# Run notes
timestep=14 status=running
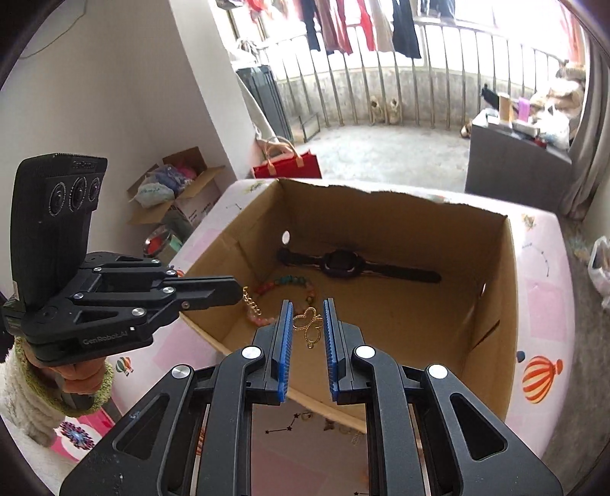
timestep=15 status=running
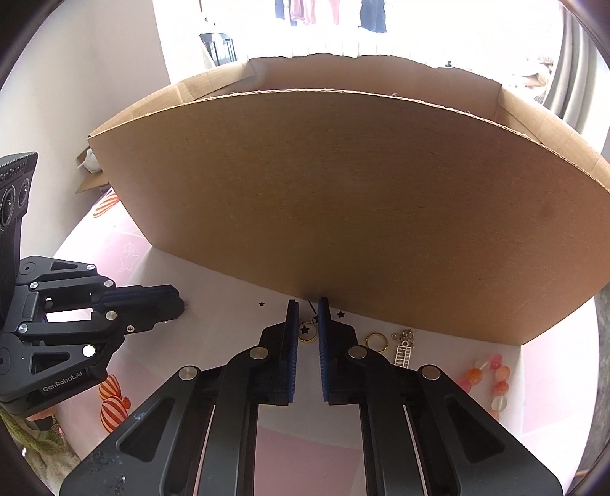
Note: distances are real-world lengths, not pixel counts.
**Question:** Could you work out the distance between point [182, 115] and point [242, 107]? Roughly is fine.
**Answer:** Approximately 0.03m.

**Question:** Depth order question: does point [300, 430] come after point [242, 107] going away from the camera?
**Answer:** yes

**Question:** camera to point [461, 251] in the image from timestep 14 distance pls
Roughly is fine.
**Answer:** The camera is 0.23m from point [461, 251] in the image from timestep 14.

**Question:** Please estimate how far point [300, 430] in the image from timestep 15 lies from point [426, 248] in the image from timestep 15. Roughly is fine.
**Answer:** Estimated: 0.10m.

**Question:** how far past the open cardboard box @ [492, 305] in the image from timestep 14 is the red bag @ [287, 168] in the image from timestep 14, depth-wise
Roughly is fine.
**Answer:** The gap is 0.97m.

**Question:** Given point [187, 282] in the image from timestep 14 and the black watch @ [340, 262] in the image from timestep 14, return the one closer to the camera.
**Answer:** Point [187, 282] in the image from timestep 14, it seems.

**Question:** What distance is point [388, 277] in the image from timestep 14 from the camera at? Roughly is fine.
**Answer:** I'd say 0.28m.

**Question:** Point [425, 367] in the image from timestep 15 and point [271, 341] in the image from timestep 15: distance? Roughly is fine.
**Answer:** Close to 0.06m.

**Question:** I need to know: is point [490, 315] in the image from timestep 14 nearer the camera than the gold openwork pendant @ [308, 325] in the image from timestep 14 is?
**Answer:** yes

